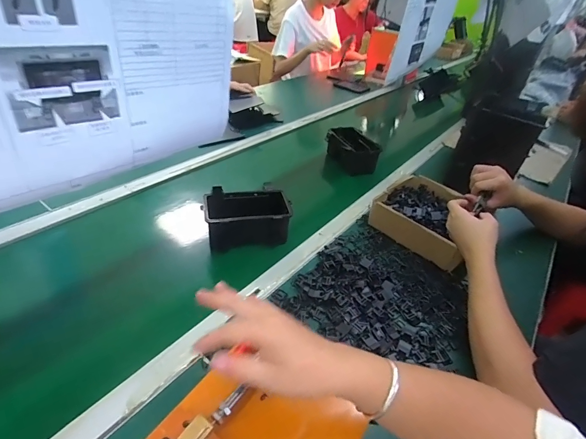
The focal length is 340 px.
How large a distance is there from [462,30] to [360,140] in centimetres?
178.3

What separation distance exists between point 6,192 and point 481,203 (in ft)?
2.538

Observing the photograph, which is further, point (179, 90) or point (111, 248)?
point (111, 248)

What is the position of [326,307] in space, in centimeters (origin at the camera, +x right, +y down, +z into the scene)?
(5.8, 15.2, 58.2)

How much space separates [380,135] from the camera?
190.6cm

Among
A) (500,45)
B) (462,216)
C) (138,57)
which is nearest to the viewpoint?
(138,57)

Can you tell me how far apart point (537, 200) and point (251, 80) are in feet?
5.131

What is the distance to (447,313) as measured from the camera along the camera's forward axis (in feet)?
1.981

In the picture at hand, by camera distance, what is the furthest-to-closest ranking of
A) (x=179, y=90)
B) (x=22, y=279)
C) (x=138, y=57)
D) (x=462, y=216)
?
(x=22, y=279) → (x=462, y=216) → (x=179, y=90) → (x=138, y=57)

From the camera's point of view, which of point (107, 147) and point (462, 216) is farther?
point (462, 216)

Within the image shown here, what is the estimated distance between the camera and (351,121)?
177.6 cm

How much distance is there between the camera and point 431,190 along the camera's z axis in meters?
0.842

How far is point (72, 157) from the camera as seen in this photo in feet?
0.911

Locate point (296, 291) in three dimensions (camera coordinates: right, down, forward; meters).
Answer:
(0.006, 0.129, 0.602)

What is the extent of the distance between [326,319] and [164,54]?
0.448 m

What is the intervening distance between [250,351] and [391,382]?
13.5cm

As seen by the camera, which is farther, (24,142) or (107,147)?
(107,147)

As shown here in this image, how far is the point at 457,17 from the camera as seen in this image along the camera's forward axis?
2.201 m

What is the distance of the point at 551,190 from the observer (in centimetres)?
96.4

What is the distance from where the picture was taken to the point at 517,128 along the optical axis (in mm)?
796

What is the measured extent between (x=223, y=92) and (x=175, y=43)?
0.239ft

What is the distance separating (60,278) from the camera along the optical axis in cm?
157.7

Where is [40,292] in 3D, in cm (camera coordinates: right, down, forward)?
(-105.9, 30.8, 141.8)
